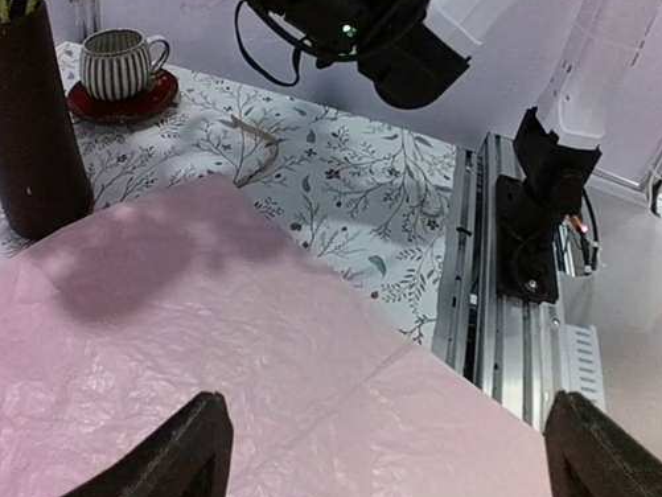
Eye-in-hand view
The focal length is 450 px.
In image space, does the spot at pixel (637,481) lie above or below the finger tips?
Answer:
Below
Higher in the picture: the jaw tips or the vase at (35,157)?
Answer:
The vase at (35,157)
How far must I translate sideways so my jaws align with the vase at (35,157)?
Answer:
Left: 29.8cm
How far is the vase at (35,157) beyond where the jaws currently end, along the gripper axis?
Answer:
Approx. 21.9cm
